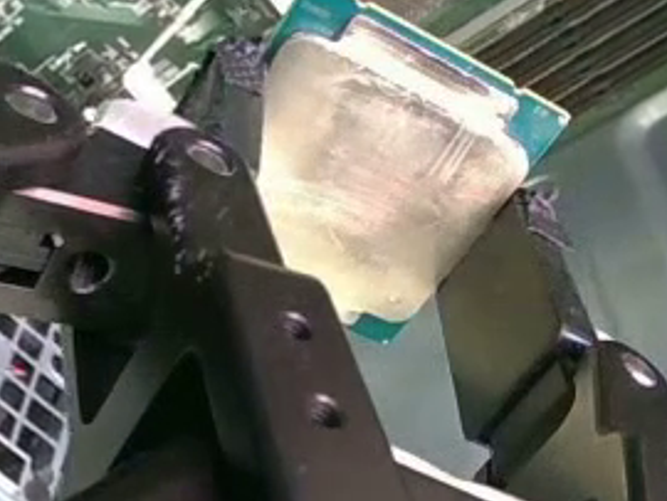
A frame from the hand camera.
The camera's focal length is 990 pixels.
Looking at this photo, what's the depth of pixel (45, 401)? No need to be exact. 36 cm
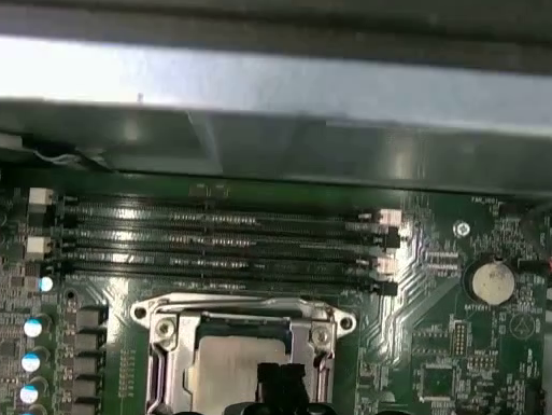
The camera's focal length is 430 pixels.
Looking at this photo, what's the depth of pixel (321, 373)? No need to be exact. 19 cm
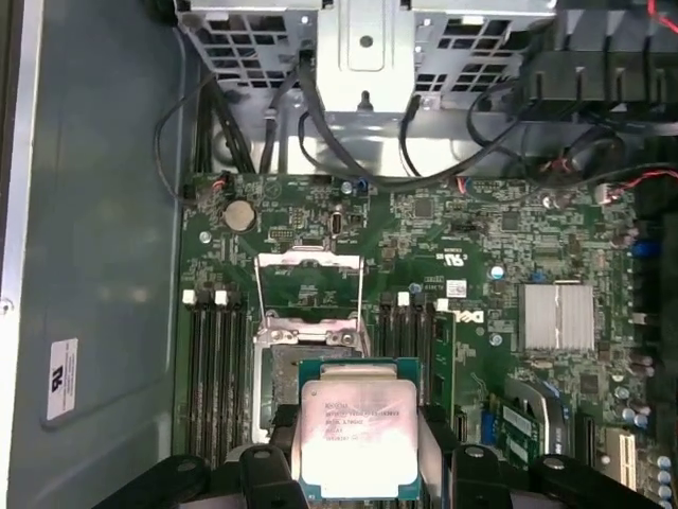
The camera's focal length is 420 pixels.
Looking at this photo, what's the depth of pixel (602, 238)? No need to be exact. 28 cm
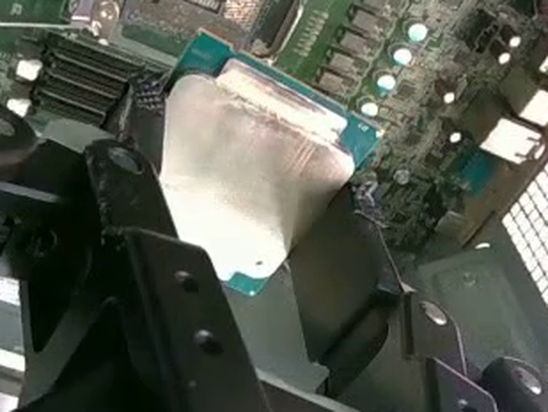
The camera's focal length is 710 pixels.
Looking at this photo, what's the depth of pixel (94, 334)? No need to be exact. 9 cm
